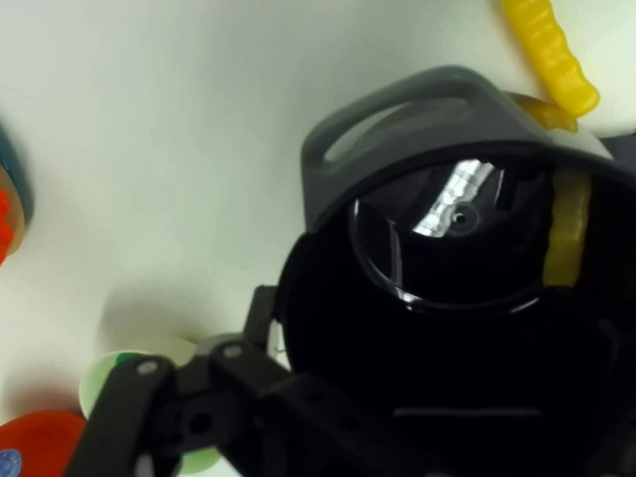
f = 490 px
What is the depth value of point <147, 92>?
Roughly 21.1 cm

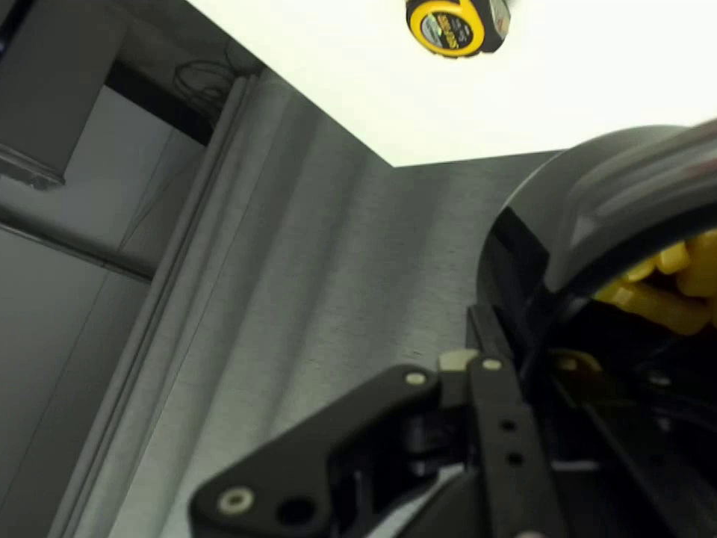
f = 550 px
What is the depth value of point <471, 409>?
Roughly 10.3 cm

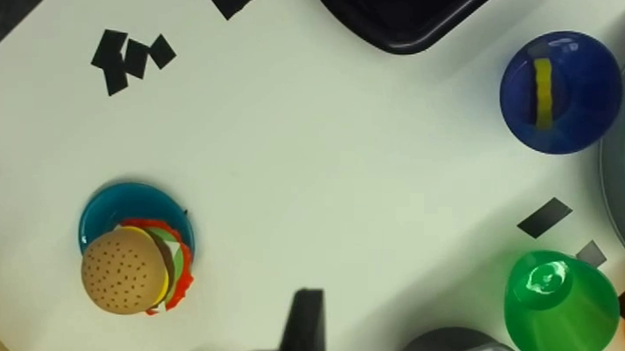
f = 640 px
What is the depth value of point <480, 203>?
Roughly 49.9 cm

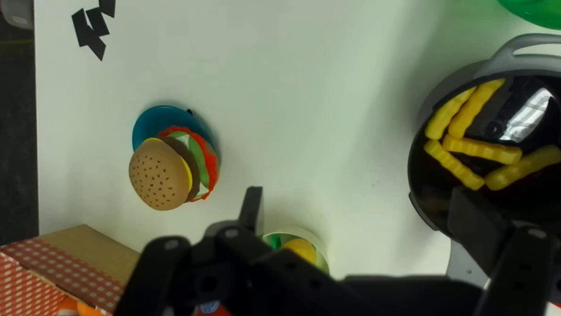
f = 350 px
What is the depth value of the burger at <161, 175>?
Roughly 29.6 cm

